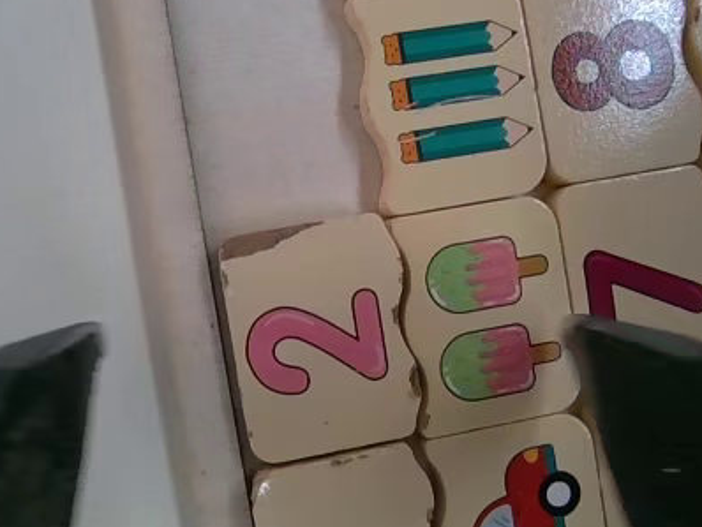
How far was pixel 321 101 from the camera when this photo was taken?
0.361ft

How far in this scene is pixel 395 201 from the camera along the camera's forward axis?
0.111 meters

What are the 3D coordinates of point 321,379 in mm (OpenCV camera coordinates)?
(-5, 18, 108)

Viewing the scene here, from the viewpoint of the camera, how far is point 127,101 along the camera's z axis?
0.105 m

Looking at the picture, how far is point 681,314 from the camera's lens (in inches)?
4.75

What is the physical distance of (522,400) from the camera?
0.377ft

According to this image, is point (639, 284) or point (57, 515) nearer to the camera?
point (57, 515)

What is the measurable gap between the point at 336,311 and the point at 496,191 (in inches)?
1.26

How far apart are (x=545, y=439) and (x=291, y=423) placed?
0.041 m

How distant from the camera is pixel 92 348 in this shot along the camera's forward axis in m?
0.091

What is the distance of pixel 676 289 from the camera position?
120mm

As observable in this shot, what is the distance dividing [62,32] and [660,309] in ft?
0.347

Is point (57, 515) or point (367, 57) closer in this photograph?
point (57, 515)

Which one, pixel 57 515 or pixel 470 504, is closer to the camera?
pixel 57 515

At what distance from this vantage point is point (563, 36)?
4.56 inches

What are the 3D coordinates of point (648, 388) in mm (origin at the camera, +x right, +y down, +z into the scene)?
(34, 15, 85)

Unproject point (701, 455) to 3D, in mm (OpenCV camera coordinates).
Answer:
(36, 20, 76)

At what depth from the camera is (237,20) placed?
107 mm

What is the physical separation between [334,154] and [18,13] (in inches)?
2.11

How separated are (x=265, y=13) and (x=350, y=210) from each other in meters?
0.034

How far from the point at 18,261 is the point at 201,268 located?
1.11 inches
